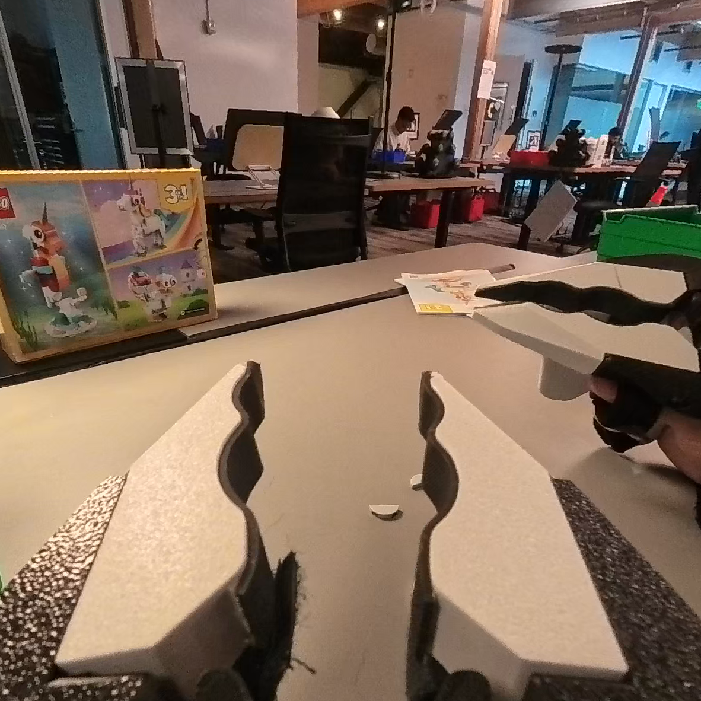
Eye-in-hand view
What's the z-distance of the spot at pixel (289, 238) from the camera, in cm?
232.9 cm
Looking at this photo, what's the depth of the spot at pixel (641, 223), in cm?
60.3 cm
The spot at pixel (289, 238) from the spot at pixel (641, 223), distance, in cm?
187.0 cm
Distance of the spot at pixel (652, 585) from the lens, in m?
0.069 m
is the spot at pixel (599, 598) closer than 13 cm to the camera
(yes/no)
yes
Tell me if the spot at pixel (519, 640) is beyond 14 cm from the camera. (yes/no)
no
